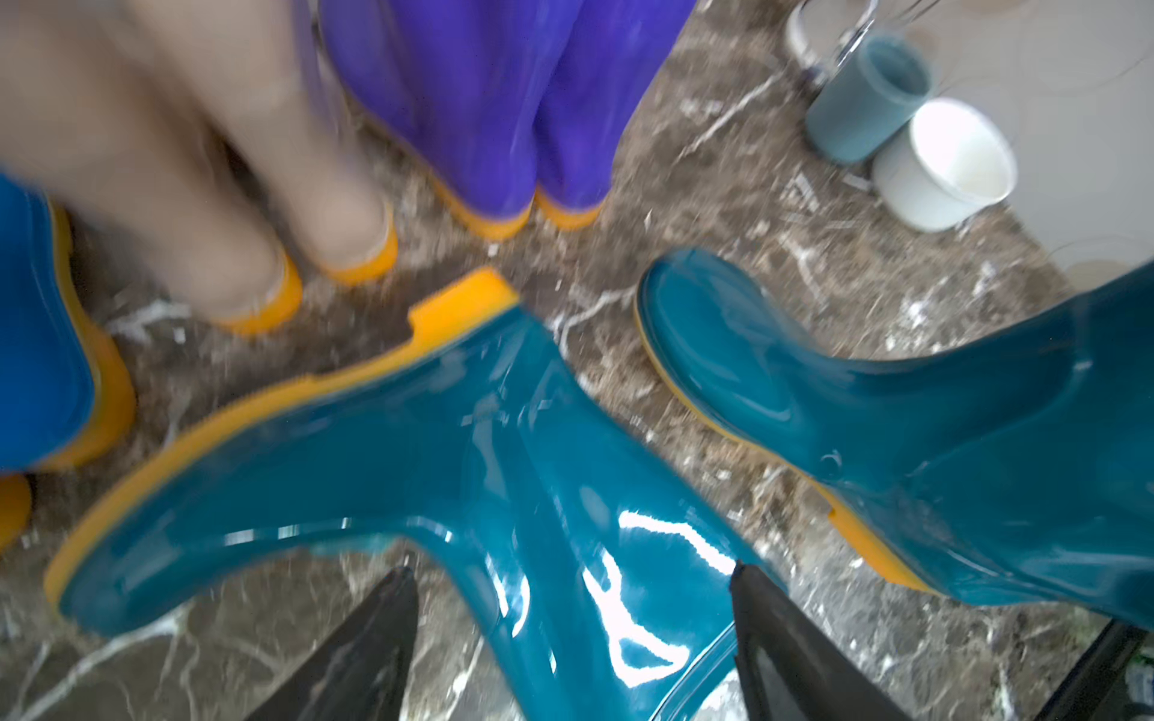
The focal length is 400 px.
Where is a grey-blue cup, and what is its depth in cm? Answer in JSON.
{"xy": [879, 88], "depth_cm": 34.3}
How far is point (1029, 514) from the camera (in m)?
0.145
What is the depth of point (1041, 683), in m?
0.294
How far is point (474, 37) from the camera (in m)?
0.190
